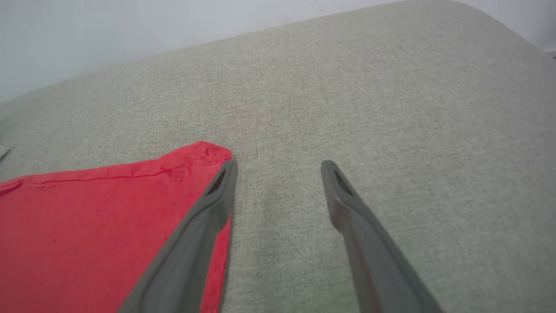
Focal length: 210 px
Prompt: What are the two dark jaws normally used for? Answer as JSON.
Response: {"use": "gripping and picking up objects"}

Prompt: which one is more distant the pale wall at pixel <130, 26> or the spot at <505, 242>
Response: The pale wall at pixel <130, 26>.

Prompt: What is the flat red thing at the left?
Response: It looks like a piece of red cloth.

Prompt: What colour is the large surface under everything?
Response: Grey-beige

